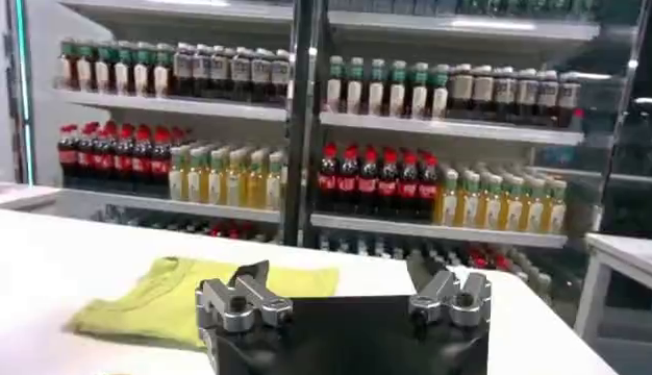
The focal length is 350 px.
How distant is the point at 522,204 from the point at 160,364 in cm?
118.0

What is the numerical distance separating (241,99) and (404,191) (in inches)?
26.47

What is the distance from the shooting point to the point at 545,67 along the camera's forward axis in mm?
1359

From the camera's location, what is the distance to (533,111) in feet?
3.85

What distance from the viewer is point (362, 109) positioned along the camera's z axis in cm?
123.2

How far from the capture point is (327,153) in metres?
1.22

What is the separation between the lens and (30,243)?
2.049 feet

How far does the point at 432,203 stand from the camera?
121.6 centimetres

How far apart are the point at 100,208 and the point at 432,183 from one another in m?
1.41

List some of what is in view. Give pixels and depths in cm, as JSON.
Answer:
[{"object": "T-shirt", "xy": [163, 299], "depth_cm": 46.7}]

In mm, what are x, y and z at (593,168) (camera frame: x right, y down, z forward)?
(854, -62, 1077)

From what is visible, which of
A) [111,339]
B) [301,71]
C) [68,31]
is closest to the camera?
[111,339]

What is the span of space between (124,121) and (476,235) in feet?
5.08

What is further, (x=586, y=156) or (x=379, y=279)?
(x=586, y=156)

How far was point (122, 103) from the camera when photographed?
1.27 meters

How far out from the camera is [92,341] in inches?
14.82

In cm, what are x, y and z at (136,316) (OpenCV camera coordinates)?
(-23.4, 15.9, 42.6)

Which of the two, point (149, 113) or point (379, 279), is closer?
point (379, 279)
